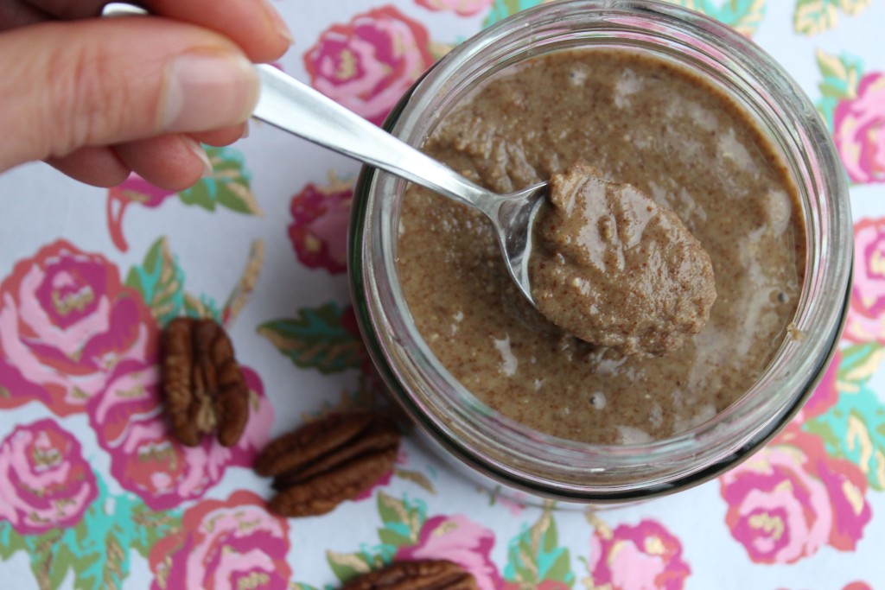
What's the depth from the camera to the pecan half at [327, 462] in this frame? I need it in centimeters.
Estimated at 30.2 cm.

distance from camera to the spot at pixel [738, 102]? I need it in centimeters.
26.7 cm or so.

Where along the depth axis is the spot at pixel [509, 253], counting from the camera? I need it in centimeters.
The spot at pixel [509, 253] sits about 25.6 cm away.

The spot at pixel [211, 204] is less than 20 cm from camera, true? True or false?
False.

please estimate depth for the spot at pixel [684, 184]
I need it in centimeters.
I'd estimate 26.2 cm.

